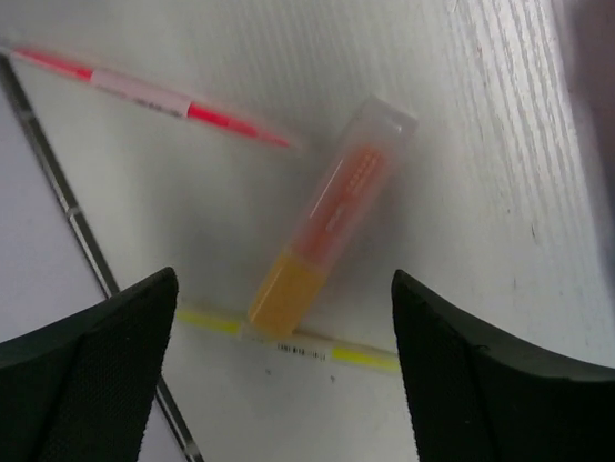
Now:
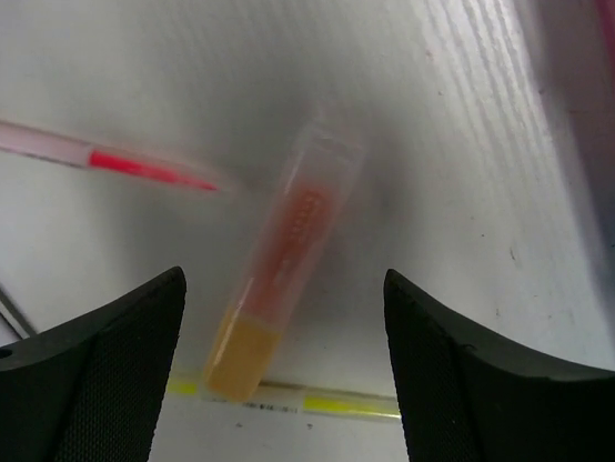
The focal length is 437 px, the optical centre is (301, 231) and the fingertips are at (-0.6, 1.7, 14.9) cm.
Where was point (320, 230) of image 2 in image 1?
[372, 186]
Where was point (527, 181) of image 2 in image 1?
[551, 166]
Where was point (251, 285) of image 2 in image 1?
[306, 230]
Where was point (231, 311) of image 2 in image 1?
[284, 254]
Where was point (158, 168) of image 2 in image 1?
[243, 123]
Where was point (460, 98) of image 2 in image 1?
[501, 89]
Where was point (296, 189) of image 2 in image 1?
[358, 149]
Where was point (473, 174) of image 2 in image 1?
[505, 156]
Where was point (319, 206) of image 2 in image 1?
[374, 165]
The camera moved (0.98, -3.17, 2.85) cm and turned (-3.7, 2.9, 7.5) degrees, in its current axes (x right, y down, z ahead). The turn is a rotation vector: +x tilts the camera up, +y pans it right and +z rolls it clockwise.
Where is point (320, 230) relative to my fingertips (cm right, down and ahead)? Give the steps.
Same point in image 1: (372, 186)
Lens distortion: small
With the camera's turn undone = (372, 186) rotated by (3.7, -2.9, -7.5) degrees = (342, 150)
Disparity in y = 150 - 230 = -80 px
Pixels from centre = 150 - 231 = -81 px
Depth = (focal length × move down - pixels from centre × move ahead) / disparity = (437 × (-3.17) - (-81) × 2.85) / (-80) = (-1385.29 - (-230.85)) / (-80) = -1154.44 / (-80) = 14.4 cm
Right of the camera = (x - centre x) × depth / focal length = (320 - 301) × 14.4 / 437 = 0.6 cm
Down from the camera = (y - centre y) × depth / focal length = (230 - 231) × 14.4 / 437 = 0.0 cm
From the fingertips = (right, down, depth) - fingertips = (0.6, 0.0, 14.4) - (-0.6, 1.7, 14.9) = (1.2, -1.7, -0.5) cm
Is that point where the fingertips would close? maybe
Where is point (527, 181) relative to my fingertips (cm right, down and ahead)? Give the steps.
Same point in image 1: (551, 166)
Lens distortion: small
With the camera's turn undone = (551, 166) rotated by (3.7, -2.9, -7.5) degrees = (514, 109)
Disparity in y = 109 - 181 = -72 px
Pixels from centre = 109 - 231 = -122 px
Depth = (focal length × move down - pixels from centre × move ahead) / disparity = (437 × (-3.17) - (-122) × 2.85) / (-72) = (-1385.29 - (-347.7)) / (-72) = -1037.59 / (-72) = 14.4 cm
Right of the camera ≈ 7.6 cm
Down from the camera ≈ -1.6 cm
From the fingertips = (right, down, depth) - fingertips = (7.6, -1.6, 14.4) - (-0.6, 1.7, 14.9) = (8.2, -3.3, -0.5) cm
Is that point where the fingertips would close? no
